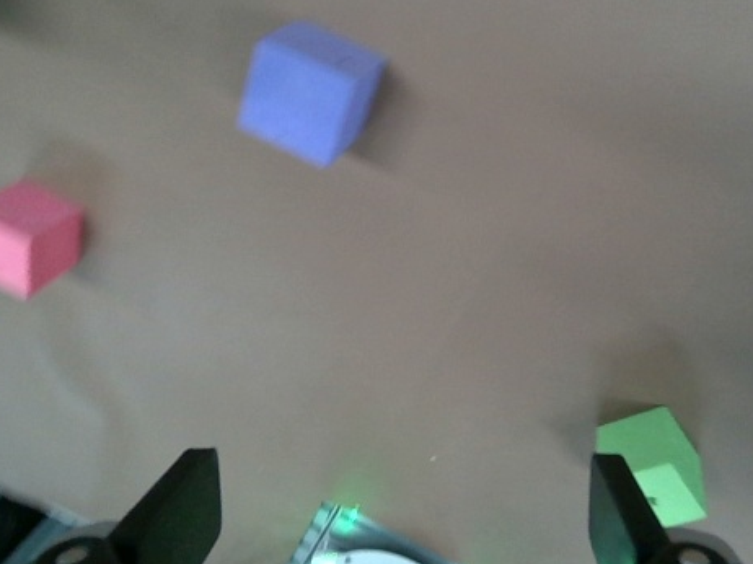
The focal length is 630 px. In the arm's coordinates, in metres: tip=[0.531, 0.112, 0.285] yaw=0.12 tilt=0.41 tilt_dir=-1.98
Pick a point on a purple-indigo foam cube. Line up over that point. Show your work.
Purple-indigo foam cube: at (312, 80)
Going straight down, the gripper lands at: (524, 132)
Gap right in the picture: about -0.118 m
Gap up in the picture: about 0.044 m
Picture right, in the arm's axes = (cos(yaw), sin(yaw)) = (cos(0.12), sin(0.12)) = (0.993, 0.120)
Picture up, in the arm's axes = (-sin(yaw), cos(yaw)) = (-0.120, 0.993)
Move = gap right * picture right + gap up * picture up = -0.118 * (0.993, 0.120) + 0.044 * (-0.120, 0.993) = (-0.122, 0.030) m
New position = tip + move = (0.531, 0.112) + (-0.122, 0.030) = (0.409, 0.142) m
Distance to move = sqrt((-0.122)^2 + 0.030^2) = 0.126 m
Lined up before the move (within 0.02 m)? 0.126 >= 0.02, so no
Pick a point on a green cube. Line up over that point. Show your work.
Green cube: at (652, 442)
Going straight down, the gripper lands at: (524, 132)
Gap right in the picture: about 0.108 m
Gap up in the picture: about -0.222 m
Picture right, in the arm's axes = (cos(yaw), sin(yaw)) = (cos(0.12), sin(0.12)) = (0.993, 0.120)
Picture up, in the arm's axes = (-sin(yaw), cos(yaw)) = (-0.120, 0.993)
Move = gap right * picture right + gap up * picture up = 0.108 * (0.993, 0.120) + (-0.222) * (-0.120, 0.993) = (0.134, -0.207) m
New position = tip + move = (0.531, 0.112) + (0.134, -0.207) = (0.665, -0.095) m
Distance to move = sqrt(0.134^2 + (-0.207)^2) = 0.247 m
Lined up before the move (within 0.02 m)? 0.247 >= 0.02, so no
